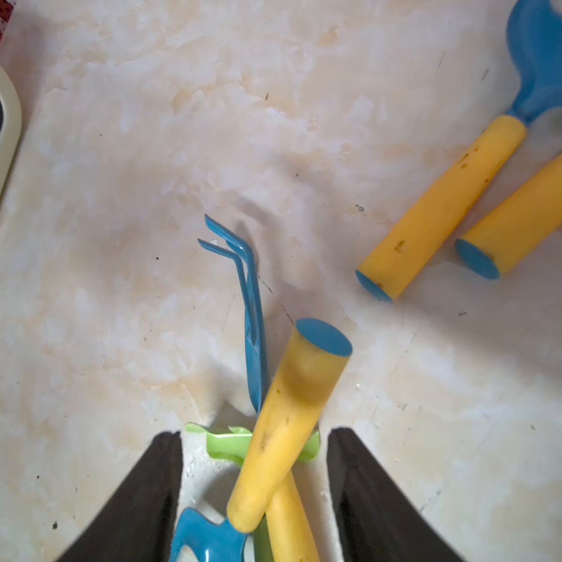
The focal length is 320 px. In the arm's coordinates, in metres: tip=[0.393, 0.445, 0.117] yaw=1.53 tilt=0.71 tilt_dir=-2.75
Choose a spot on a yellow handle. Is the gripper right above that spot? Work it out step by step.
Yellow handle: pixel (396, 260)
Going straight down, the gripper lands at: (285, 420)
Error right in the image ≈ 0.050 m
Error up in the image ≈ 0.070 m
Image right, in the arm's axes = (cos(yaw), sin(yaw)) = (cos(1.53), sin(1.53)) = (0.041, 0.999)
Image up, in the arm's axes = (-sin(yaw), cos(yaw)) = (-0.999, 0.041)
Move = error right * image right + error up * image up = 0.050 * (0.041, 0.999) + 0.070 * (-0.999, 0.041) = (-0.068, 0.053) m
Target = tip + move = (0.393, 0.445) + (-0.068, 0.053) = (0.325, 0.498) m
Distance to move = sqrt((-0.068)^2 + 0.053^2) = 0.086 m
Lined up (within 0.02 m)? 0.086 >= 0.02, so no
